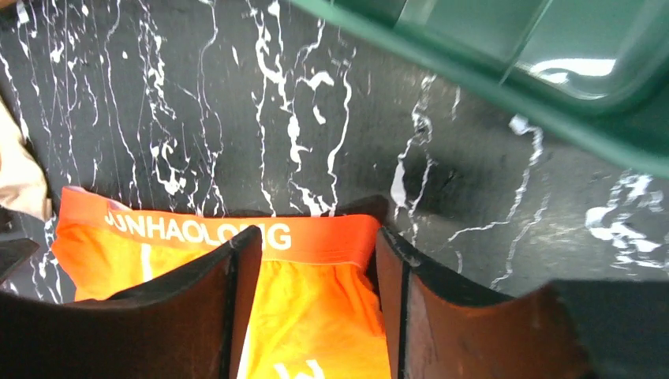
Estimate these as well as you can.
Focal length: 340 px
Q1. Which direction, right or left, takes the gripper farther from the orange waistband @ (303, 240)?
A1. Right.

Q2. Is it at most 0.05 metres in a straight line from the gripper's fingertips to the bright orange cloth garment @ (314, 333)?
A2. No.

Q3. For reaching the bright orange cloth garment @ (314, 333), does the orange waistband @ (303, 240) go up or down in the picture?
A3. Down.

Q4. Would a 0.062 metres forward shift leave the gripper's fingertips short of the orange waistband @ (303, 240)?
A4. No.

